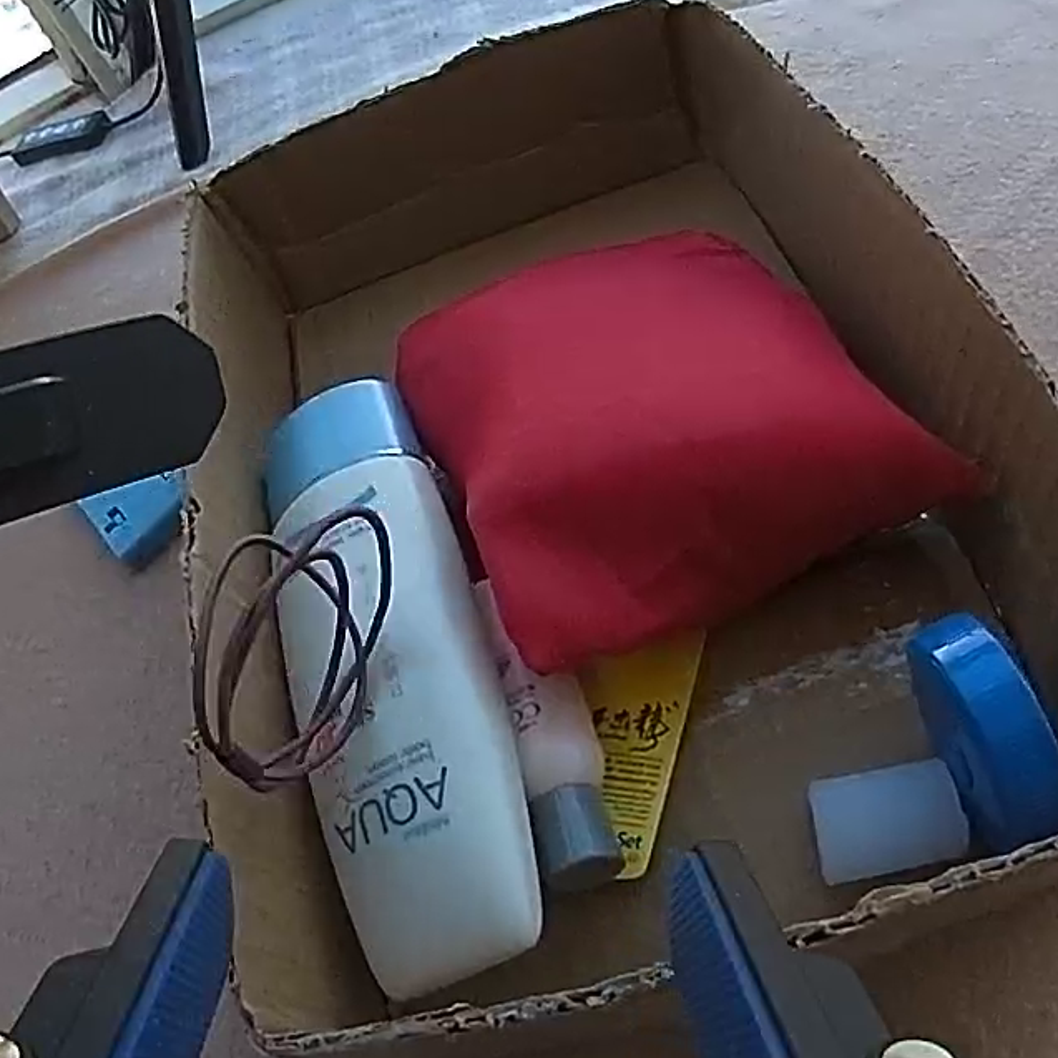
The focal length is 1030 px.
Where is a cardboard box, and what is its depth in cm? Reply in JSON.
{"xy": [640, 117], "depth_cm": 29.2}
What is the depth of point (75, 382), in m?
0.110
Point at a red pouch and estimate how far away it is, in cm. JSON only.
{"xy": [650, 426], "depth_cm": 19.6}
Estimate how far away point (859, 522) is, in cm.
19.2
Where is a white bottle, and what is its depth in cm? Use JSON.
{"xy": [419, 799], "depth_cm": 18.4}
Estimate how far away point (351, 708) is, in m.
0.200
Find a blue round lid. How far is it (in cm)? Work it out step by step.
Pixel: (344, 426)
Endpoints: (262, 472), (404, 408)
Span in pixels = √((404 − 262)² + (472 − 408)²) = 156 px
Real span ≈ 3.8 cm
Distance from the camera = focal length × real span / span in pixels = 1030 × 3.8 / 156 = 25.1 cm
